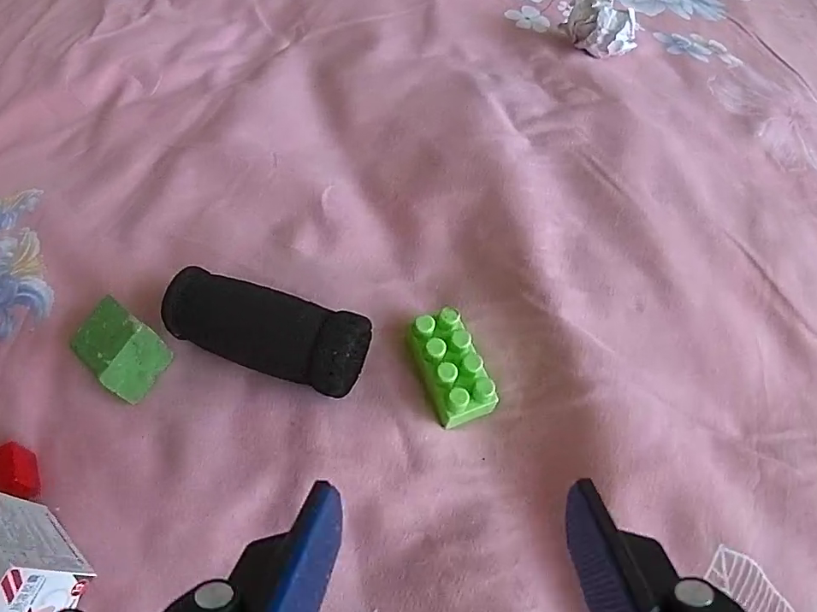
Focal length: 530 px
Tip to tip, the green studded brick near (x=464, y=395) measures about 4.4 cm.
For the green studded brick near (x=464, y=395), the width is 2.4 cm.
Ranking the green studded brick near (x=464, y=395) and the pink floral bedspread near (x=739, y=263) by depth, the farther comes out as the pink floral bedspread.
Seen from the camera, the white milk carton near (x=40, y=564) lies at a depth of 13.3 cm.
